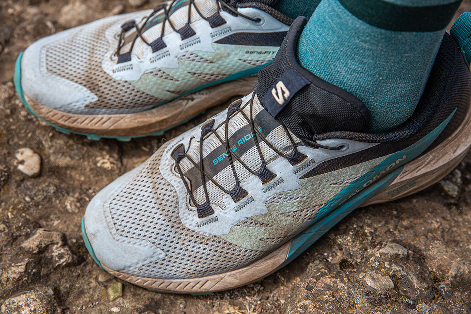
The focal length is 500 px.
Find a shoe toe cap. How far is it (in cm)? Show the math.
Position in the image: (109, 238)
Edge pixels: (99, 192), (132, 274)
Size in the image = sqrt((132 - 99)^2 + (274 - 192)^2) = 88 px
True size: about 5.5 cm
Distance = focal length * true size / size in the image = 500 * 5.5 / 88 = 31.2 cm
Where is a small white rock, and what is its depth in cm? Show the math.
Position in the image: (28, 162)
Edge pixels: (19, 148), (37, 175)
Size in the image = sqrt((37 - 19)^2 + (175 - 148)^2) = 32 px
True size: about 2.4 cm
Distance = focal length * true size / size in the image = 500 * 2.4 / 32 = 37.5 cm
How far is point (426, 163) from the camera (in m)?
0.313
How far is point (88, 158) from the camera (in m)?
0.384
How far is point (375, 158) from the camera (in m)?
0.285
